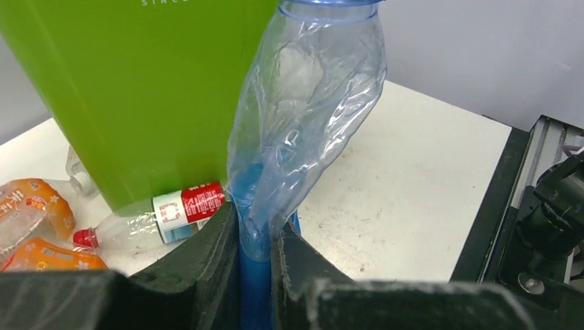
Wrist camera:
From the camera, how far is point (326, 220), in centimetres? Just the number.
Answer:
51.7
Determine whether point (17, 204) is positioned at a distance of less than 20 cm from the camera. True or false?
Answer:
false
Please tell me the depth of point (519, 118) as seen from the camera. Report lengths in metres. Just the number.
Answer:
0.727
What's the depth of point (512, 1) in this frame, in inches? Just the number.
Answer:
24.4
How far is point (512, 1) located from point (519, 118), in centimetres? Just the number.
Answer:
22.5
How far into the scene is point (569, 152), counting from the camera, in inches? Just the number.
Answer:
24.6
